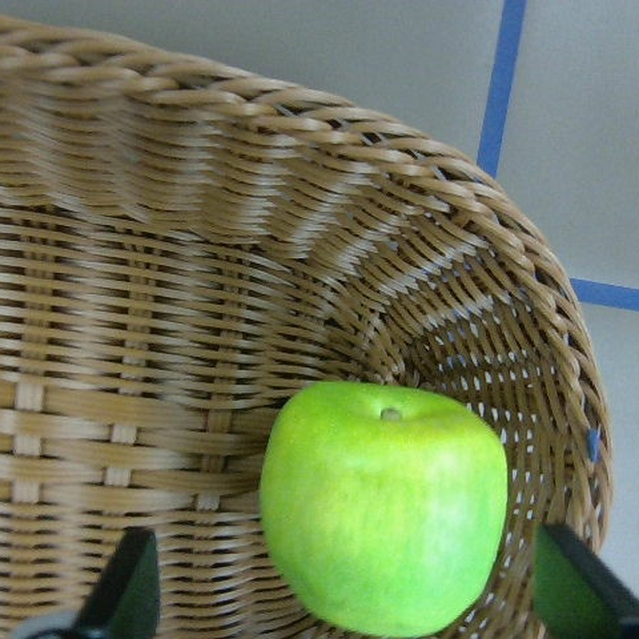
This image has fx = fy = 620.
gripper advance to level with the green apple located at column 384, row 485 (inches) = 1
the green apple located at column 384, row 485 left/right of gripper = right
